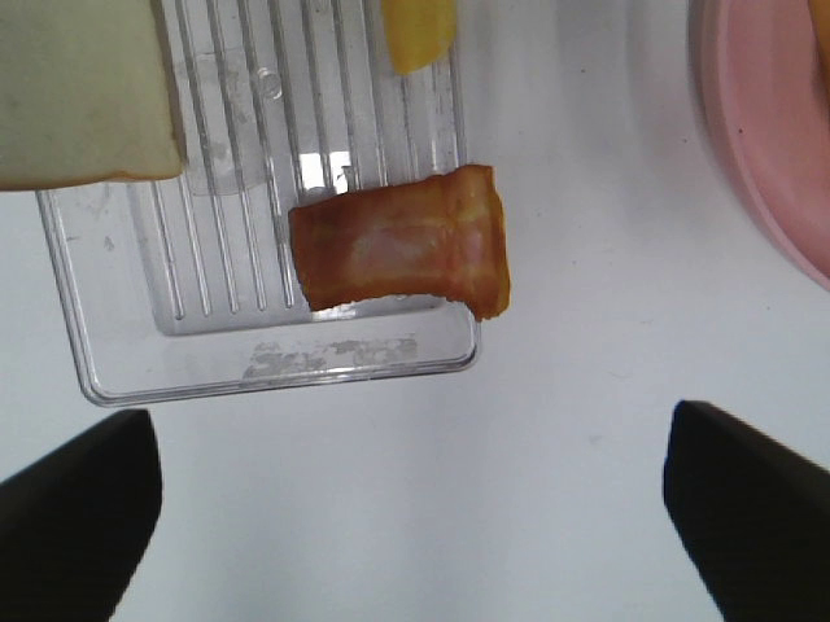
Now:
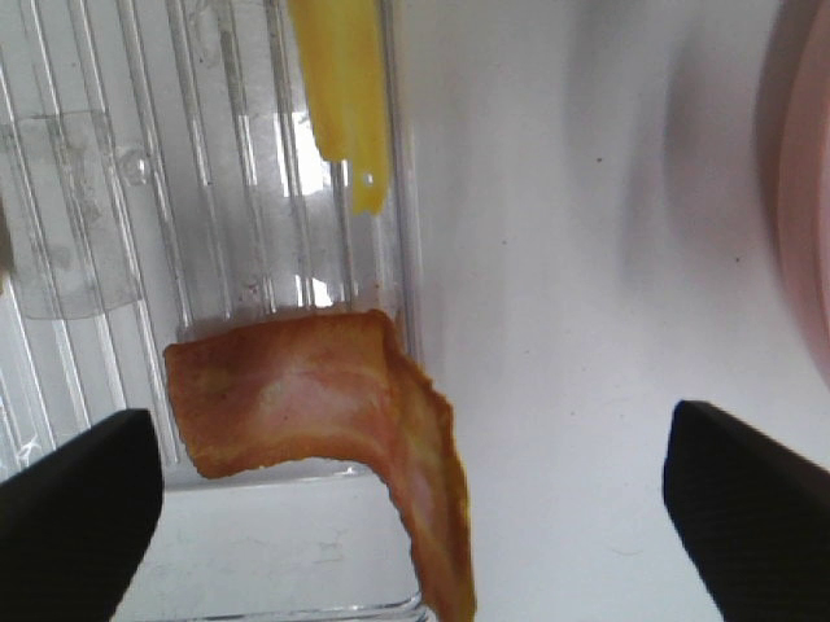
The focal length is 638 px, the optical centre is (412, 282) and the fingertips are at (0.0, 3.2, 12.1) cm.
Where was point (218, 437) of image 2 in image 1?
[324, 277]
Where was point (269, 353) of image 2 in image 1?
[360, 213]
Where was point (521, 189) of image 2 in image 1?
[531, 95]
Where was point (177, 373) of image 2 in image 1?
[297, 228]
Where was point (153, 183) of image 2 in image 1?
[282, 97]
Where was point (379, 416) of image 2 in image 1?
[437, 251]
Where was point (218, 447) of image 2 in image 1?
[323, 285]
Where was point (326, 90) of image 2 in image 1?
[399, 24]
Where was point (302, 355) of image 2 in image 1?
[382, 215]
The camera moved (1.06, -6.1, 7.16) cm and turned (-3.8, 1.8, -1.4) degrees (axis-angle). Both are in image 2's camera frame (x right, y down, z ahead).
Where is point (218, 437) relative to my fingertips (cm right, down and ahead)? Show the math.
Same point in image 1: (324, 277)
Lens distortion: small
Without the rotation = (324, 277) rotated by (3.8, -1.8, 1.4) degrees = (304, 232)
Shift in y = 232 - 437 = -205 px
Pixels from centre = 232 - 282 = -50 px
Depth = (focal length * move down - pixels from centre * move ahead) / shift = (638 * (-6.1) - (-50) * 7.16) / (-205) = (-3891.8 - (-358)) / (-205) = -3533.8 / (-205) = 17.2 cm
Right of the camera = (x - centre x) * depth / focal length = (218 - 412) * 17.2 / 638 = -5.2 cm
Down from the camera = (y - centre y) * depth / focal length = (437 - 282) * 17.2 / 638 = 4.2 cm
Offset = (right, down, depth) - fingertips = (-5.2, 4.2, 17.2) - (0.0, 3.2, 12.1) = (-5.2, 1.0, 5.1) cm
Between the fingers? no
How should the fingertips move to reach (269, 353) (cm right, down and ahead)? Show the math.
Same point in image 1: (360, 213)
Lens distortion: small
Without the rotation = (360, 213) rotated by (3.8, -1.8, 1.4) degrees = (341, 168)
Shift in y = 168 - 353 = -185 px
Pixels from centre = 168 - 282 = -114 px
Depth = (focal length * move down - pixels from centre * move ahead) / shift = (638 * (-6.1) - (-114) * 7.16) / (-185) = (-3891.8 - (-816.24)) / (-185) = -3075.56 / (-185) = 16.6 cm
Right of the camera = (x - centre x) * depth / focal length = (269 - 412) * 16.6 / 638 = -3.7 cm
Down from the camera = (y - centre y) * depth / focal length = (353 - 282) * 16.6 / 638 = 1.8 cm
Offset = (right, down, depth) - fingertips = (-3.7, 1.8, 16.6) - (0.0, 3.2, 12.1) = (-3.7, -1.4, 4.5) cm
Between the fingers? no
